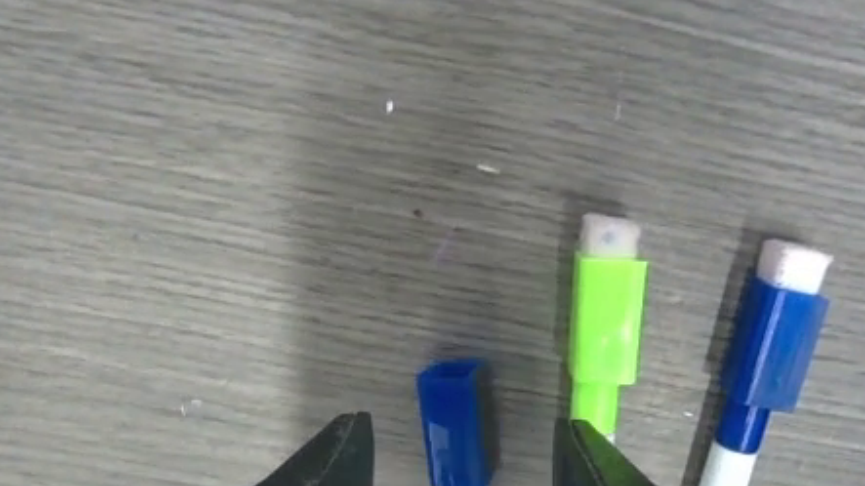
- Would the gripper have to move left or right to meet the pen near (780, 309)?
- I'd say right.
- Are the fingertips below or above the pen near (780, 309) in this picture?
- In the picture, the fingertips are below the pen near (780, 309).
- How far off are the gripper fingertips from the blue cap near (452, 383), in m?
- Looks like 0.011 metres.
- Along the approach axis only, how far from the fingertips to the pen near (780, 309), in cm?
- Approx. 2.0 centimetres.
